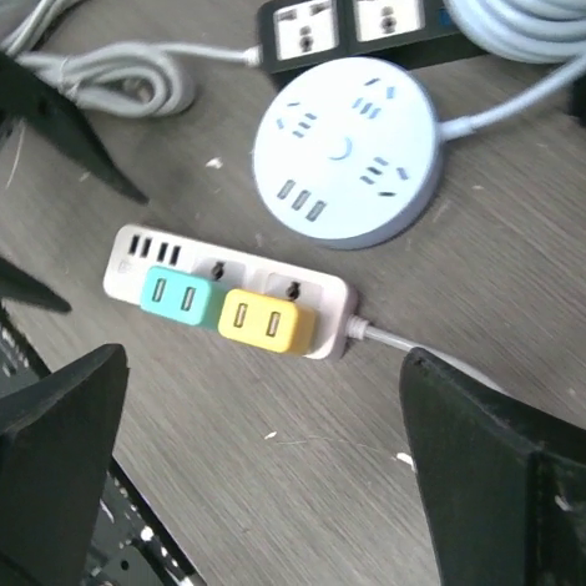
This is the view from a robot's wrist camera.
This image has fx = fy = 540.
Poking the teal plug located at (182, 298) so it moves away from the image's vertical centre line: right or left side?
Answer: right
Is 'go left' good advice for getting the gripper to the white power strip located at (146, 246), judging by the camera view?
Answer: yes
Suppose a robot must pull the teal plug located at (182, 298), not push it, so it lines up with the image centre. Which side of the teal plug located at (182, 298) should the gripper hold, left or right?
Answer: right
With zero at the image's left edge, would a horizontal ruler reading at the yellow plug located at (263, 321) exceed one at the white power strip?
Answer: yes
